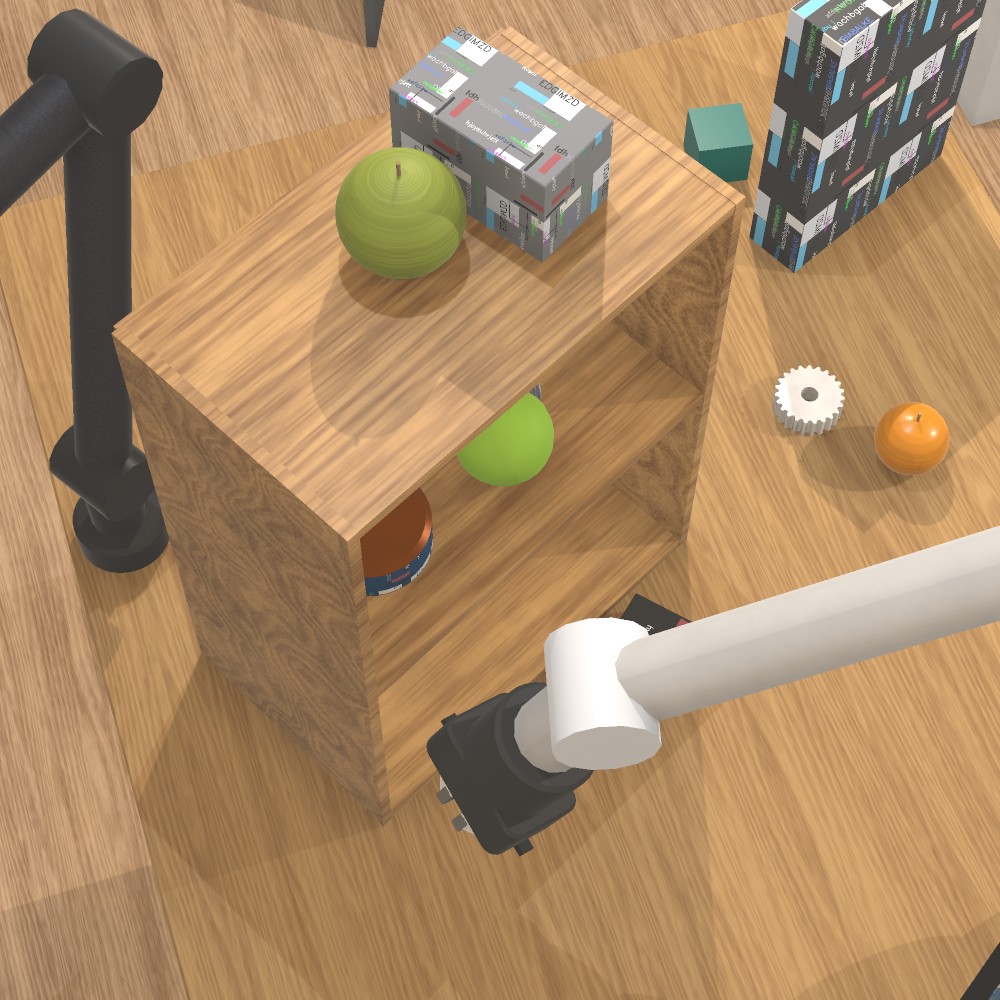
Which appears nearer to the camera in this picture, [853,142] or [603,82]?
[853,142]

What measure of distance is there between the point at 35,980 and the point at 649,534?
1008 millimetres

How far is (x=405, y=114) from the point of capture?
3.958 ft

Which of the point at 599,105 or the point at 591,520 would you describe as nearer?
the point at 599,105

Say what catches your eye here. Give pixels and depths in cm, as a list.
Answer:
- box (505, 140): 117.8 cm

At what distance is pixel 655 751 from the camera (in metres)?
1.175

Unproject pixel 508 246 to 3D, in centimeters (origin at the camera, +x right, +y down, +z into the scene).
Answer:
(0.5, -15.4, 123.0)

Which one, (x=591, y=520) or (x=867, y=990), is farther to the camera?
(x=591, y=520)

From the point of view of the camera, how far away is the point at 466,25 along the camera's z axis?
2.935m

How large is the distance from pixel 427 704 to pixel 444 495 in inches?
8.73

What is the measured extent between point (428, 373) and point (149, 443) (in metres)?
0.214

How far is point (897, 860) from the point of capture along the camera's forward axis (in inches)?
58.62

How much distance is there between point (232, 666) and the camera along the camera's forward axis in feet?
4.992

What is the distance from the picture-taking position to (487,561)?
4.468 ft

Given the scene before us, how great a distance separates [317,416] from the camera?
116.7 cm

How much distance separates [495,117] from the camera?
3.894 ft

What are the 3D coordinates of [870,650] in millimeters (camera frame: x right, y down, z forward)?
(203, 83, 1109)

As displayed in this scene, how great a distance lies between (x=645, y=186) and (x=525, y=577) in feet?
1.423
